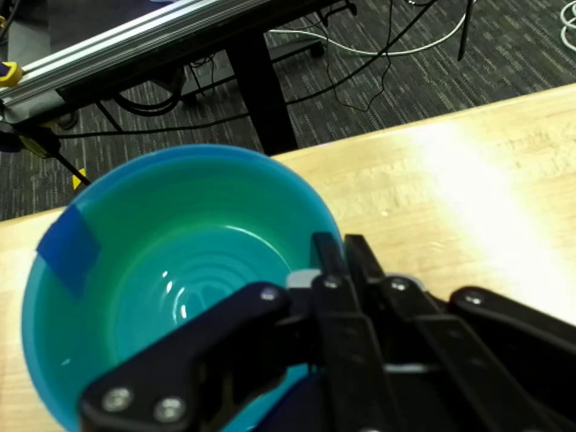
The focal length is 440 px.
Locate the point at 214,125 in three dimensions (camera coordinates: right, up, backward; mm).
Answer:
(-261, 320, -1548)

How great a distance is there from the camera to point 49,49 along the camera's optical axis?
529mm

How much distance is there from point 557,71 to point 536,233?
144.6cm

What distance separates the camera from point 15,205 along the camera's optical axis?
1587 mm

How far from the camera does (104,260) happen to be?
19.3 centimetres

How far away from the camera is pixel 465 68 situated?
145.5cm

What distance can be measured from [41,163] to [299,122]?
1022 mm

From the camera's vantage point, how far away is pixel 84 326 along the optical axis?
18.2 centimetres

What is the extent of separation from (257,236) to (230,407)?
110mm

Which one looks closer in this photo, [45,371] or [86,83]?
[45,371]

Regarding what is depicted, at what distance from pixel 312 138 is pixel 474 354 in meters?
1.39

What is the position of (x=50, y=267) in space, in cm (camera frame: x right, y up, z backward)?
(-9.7, -2.1, -17.4)

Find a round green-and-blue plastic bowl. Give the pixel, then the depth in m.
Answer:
(165, 240), 0.206 m

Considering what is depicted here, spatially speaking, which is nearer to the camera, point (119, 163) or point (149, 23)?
point (149, 23)

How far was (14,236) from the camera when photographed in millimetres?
264

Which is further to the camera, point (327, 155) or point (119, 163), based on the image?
point (119, 163)

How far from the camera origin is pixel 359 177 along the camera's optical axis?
0.23 metres

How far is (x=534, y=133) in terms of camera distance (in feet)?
0.74
